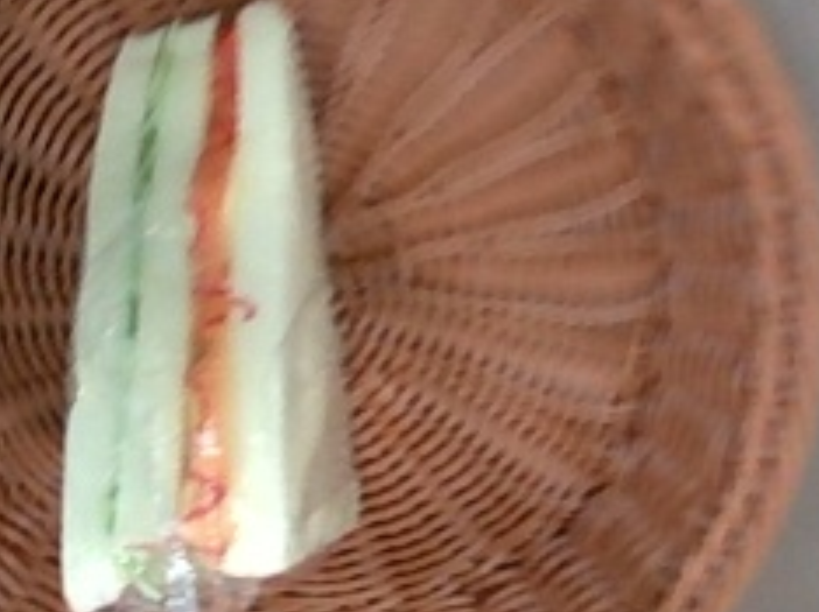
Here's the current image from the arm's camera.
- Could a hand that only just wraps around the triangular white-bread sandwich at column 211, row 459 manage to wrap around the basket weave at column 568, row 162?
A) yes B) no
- B) no
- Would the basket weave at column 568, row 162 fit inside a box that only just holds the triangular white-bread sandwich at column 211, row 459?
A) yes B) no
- B) no
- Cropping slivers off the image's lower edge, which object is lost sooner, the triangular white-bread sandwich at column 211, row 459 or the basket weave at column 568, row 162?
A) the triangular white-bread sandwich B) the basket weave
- A) the triangular white-bread sandwich
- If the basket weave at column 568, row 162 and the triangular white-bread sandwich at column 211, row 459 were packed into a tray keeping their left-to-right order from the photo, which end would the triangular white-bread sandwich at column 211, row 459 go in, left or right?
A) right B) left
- B) left
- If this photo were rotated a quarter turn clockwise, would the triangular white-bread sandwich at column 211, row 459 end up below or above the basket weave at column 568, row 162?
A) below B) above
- B) above
